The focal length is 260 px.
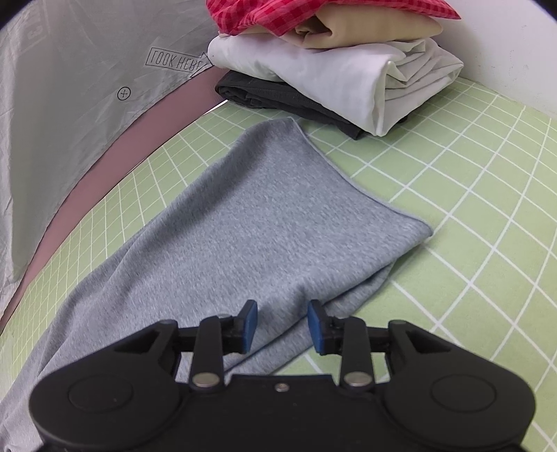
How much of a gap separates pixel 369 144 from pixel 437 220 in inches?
4.54

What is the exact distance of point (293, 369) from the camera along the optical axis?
152mm

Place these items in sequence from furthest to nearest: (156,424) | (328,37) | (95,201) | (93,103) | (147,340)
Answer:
1. (95,201)
2. (93,103)
3. (328,37)
4. (147,340)
5. (156,424)

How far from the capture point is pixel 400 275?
0.164 meters

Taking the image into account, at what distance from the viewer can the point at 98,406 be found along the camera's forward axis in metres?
0.038

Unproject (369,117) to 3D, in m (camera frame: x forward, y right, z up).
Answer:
(0.205, 0.076, 0.112)

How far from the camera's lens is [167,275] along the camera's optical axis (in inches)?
8.68

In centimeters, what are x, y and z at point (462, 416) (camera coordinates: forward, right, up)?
(3.6, 3.8, -3.8)

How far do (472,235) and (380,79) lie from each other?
0.470 feet

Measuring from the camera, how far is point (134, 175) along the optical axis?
40.8cm

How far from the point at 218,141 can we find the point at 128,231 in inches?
7.25

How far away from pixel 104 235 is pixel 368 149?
38.4 centimetres

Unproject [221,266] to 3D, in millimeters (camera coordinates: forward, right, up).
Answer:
(209, -52, -20)

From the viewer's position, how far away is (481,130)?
21.1cm

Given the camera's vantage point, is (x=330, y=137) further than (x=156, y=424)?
Yes

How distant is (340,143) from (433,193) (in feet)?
0.386

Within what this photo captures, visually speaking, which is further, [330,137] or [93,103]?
[93,103]

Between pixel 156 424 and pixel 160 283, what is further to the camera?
pixel 160 283

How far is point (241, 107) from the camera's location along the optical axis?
1.339ft

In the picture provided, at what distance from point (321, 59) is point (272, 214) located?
150mm

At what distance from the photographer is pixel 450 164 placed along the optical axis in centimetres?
20.1

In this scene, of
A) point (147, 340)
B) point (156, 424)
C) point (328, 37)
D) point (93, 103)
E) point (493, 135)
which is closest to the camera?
point (156, 424)

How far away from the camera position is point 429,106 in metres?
0.257
